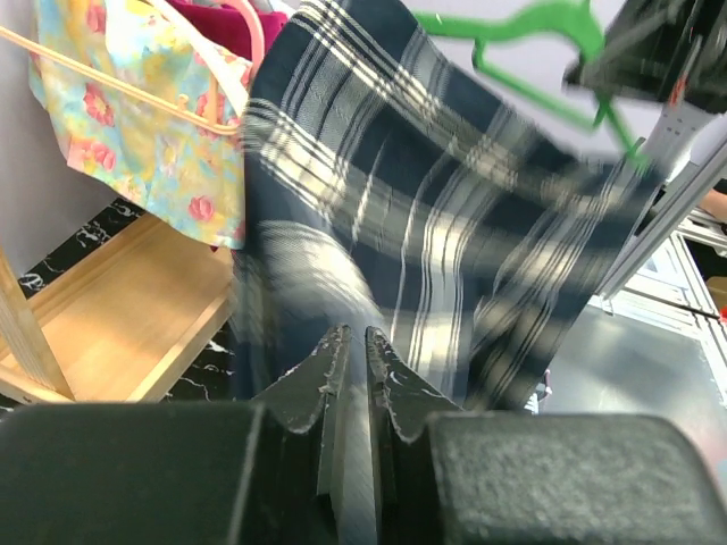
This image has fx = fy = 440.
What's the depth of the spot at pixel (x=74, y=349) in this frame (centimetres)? 63.8 cm
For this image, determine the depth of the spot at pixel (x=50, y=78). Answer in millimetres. 515 mm
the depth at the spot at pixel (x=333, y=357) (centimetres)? 11.3 cm
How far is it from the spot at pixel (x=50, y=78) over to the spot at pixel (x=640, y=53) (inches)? 24.0 in
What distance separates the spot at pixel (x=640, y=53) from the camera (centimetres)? 33.0 cm
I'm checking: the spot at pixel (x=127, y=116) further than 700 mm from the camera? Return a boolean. false
